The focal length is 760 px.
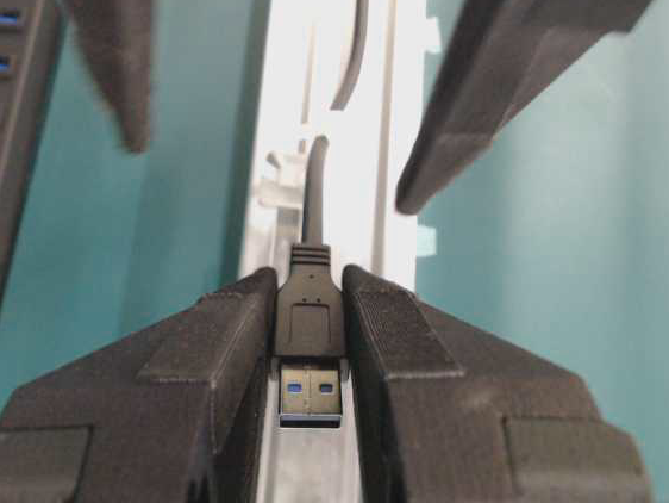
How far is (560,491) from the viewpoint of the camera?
0.068 metres

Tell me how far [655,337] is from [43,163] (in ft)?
0.788

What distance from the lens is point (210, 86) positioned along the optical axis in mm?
306

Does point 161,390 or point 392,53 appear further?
point 392,53

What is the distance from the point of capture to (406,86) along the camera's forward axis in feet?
0.942

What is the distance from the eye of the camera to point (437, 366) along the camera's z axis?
8.9cm

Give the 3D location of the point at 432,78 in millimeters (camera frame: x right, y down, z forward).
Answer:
(40, -71, 311)

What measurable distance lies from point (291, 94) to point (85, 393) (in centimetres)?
21.6

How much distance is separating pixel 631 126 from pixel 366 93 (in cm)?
11.1

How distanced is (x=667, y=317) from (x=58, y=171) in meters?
0.237

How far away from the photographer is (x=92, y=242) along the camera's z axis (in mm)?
282

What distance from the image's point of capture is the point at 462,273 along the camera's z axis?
28.4 centimetres

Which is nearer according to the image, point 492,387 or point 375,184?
point 492,387

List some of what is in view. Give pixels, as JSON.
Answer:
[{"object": "USB cable", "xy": [313, 316]}]

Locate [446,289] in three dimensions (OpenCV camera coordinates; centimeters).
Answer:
(4.2, 1.4, 28.2)

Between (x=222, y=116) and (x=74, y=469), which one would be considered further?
(x=222, y=116)

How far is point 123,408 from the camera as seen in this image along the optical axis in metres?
0.080

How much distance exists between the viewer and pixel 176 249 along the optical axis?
0.282 m
